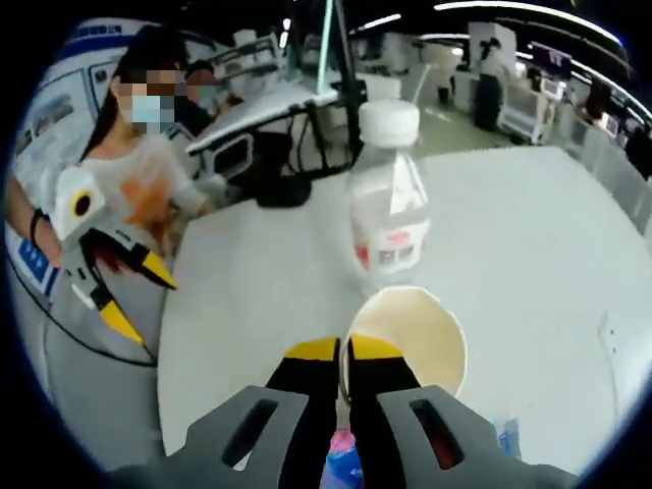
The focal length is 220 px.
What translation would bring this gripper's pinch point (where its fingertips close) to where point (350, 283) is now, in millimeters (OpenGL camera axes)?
(5, 8, -97)

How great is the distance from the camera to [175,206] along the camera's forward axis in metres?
0.546

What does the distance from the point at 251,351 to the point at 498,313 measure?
25.7cm

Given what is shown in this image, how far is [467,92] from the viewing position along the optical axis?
228.7 centimetres

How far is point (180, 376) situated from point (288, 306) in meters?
0.163

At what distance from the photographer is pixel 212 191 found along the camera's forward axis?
0.764 metres

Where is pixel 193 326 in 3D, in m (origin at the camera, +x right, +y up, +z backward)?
(-0.173, -0.107, -0.205)

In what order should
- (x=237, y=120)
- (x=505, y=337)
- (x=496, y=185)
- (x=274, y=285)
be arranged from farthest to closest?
1. (x=496, y=185)
2. (x=237, y=120)
3. (x=274, y=285)
4. (x=505, y=337)

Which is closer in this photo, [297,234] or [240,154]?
[297,234]

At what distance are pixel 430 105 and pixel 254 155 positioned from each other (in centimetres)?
340.2

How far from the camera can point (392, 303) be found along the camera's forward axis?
10.8 centimetres

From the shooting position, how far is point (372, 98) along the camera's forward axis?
4.608 feet

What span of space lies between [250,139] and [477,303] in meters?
1.442

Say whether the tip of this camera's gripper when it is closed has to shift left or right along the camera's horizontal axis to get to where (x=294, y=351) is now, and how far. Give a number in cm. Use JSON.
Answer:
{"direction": "left", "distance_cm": 2.9}

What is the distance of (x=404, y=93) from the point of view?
115.4cm

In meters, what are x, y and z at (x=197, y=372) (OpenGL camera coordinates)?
(-0.151, -0.146, -0.166)

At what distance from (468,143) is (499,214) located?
2.442 meters

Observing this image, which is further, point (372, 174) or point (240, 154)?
point (240, 154)

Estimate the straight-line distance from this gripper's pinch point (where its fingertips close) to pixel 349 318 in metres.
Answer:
0.074

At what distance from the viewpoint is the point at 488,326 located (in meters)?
0.162

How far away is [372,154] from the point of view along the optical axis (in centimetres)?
11.0

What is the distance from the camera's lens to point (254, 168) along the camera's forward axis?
127.3 cm

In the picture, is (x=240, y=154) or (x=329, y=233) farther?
(x=240, y=154)

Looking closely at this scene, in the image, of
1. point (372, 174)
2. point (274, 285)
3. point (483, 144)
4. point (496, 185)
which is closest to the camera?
point (372, 174)

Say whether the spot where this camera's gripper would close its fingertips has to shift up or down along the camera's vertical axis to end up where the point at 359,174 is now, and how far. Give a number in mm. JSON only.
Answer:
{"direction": "up", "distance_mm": 94}

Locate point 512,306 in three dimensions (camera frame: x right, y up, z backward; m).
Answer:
(0.193, -0.073, -0.168)

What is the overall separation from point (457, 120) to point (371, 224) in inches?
137.00
